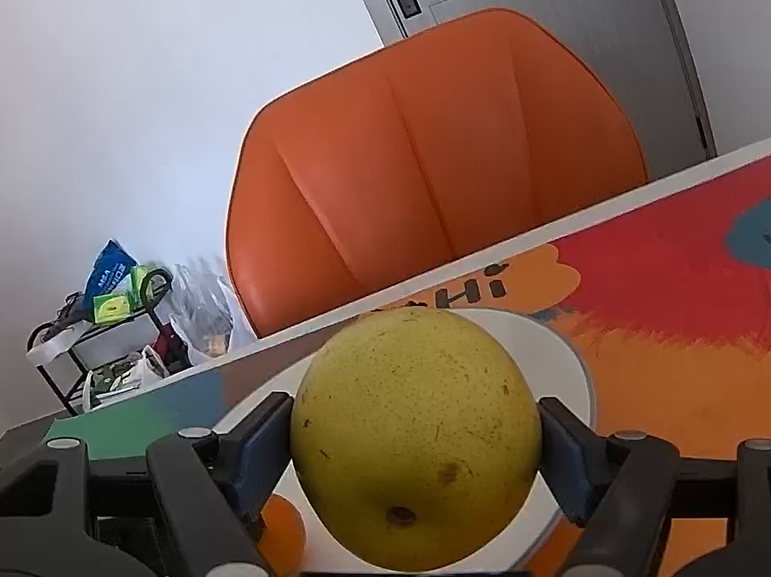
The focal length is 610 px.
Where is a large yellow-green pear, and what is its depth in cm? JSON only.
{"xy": [415, 439], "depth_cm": 10.1}
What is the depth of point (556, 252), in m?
0.411
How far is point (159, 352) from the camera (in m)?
1.824
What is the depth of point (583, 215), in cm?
44.6
